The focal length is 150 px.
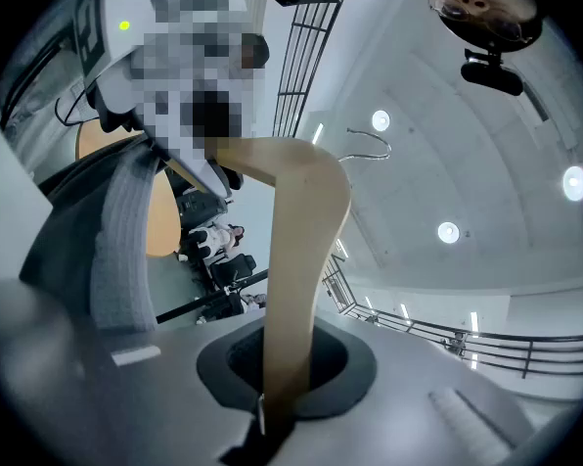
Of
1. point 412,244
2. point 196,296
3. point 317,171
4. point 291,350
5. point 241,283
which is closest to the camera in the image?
point 291,350

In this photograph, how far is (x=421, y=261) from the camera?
12.855 feet

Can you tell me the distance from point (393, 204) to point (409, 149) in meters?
1.848

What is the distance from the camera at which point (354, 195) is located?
570.4 cm

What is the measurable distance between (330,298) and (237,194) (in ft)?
15.595

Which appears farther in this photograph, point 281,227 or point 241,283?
point 241,283

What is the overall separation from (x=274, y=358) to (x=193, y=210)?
3.062m

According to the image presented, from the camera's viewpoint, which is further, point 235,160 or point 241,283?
point 241,283

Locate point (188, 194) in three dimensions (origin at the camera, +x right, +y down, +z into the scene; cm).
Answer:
(-203.5, -76.0, 254.6)

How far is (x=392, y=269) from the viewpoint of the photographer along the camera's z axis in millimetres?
5074

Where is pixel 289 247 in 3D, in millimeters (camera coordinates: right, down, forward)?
(-1, 8, 84)

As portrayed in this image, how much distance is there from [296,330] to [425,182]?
16.149 feet

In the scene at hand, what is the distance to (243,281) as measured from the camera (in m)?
0.834

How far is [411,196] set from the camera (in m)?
3.614

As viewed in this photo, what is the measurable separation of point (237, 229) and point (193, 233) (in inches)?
36.83

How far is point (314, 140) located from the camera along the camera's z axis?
506.4 cm

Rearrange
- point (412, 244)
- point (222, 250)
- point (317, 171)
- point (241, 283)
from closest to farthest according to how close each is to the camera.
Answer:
1. point (317, 171)
2. point (241, 283)
3. point (222, 250)
4. point (412, 244)

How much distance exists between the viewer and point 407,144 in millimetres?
2979

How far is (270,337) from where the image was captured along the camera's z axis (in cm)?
7.2

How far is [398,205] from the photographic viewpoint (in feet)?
13.608

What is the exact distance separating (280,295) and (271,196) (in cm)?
376.1

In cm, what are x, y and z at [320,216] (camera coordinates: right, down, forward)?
(1.7, -1.0, 8.8)

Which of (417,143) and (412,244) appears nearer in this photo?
(417,143)
